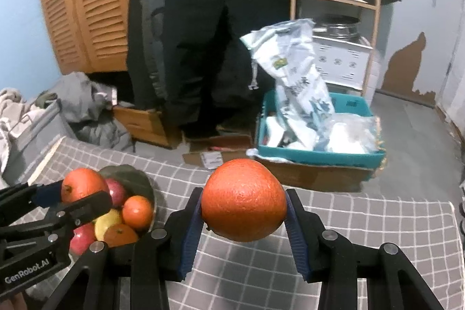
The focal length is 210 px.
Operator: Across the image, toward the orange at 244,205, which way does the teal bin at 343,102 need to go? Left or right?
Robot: left
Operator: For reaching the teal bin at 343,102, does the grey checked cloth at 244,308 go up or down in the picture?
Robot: up
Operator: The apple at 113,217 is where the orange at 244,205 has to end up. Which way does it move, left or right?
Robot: left
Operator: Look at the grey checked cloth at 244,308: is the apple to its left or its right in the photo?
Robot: left
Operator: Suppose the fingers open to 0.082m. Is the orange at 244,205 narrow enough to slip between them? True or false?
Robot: true
